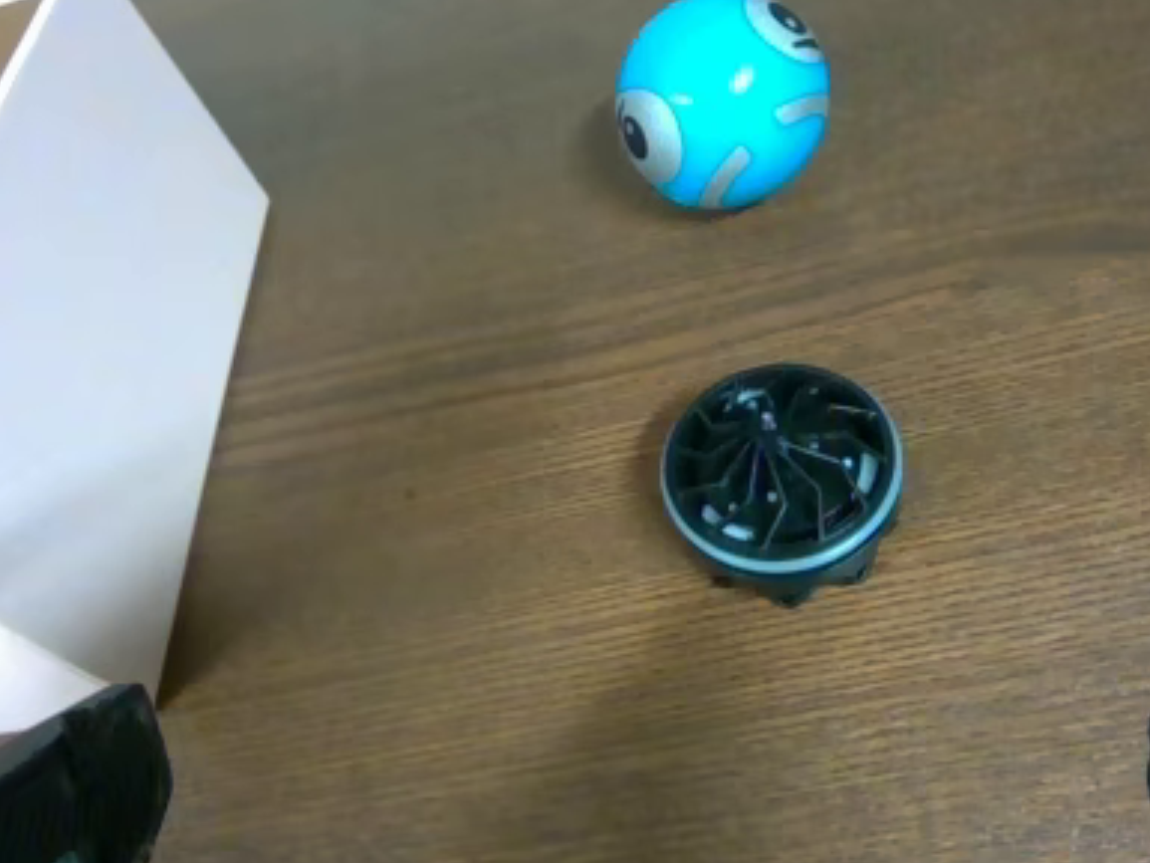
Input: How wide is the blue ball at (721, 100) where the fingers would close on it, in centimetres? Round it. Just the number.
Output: 6
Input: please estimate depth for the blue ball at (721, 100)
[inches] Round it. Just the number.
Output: 10
